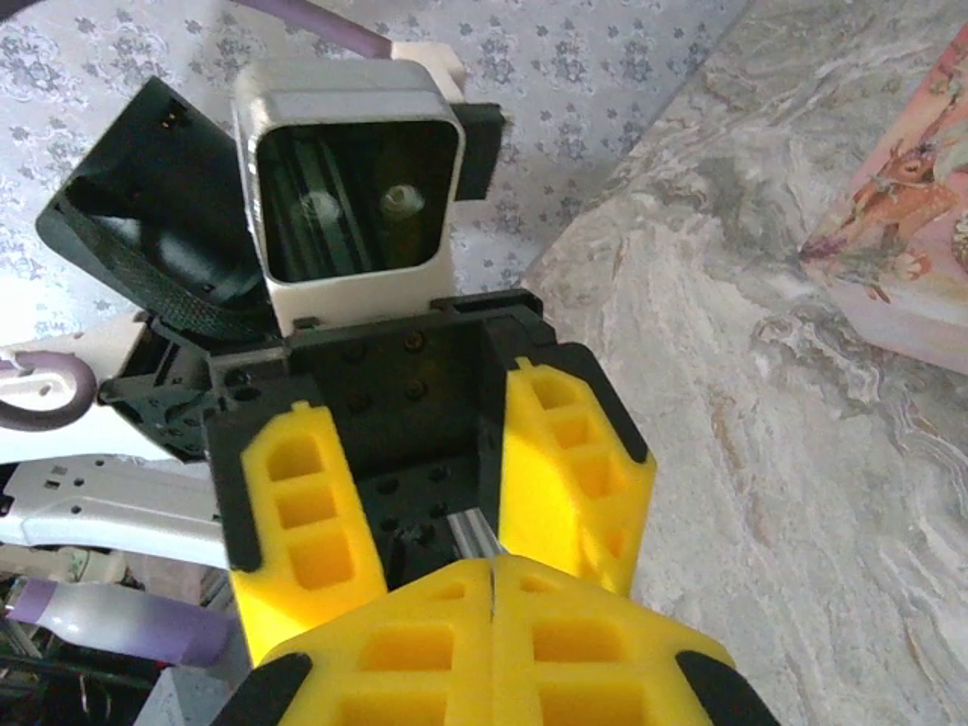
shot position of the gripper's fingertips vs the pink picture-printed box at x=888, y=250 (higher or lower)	lower
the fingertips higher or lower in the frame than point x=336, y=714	higher
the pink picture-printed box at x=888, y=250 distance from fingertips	0.294 m
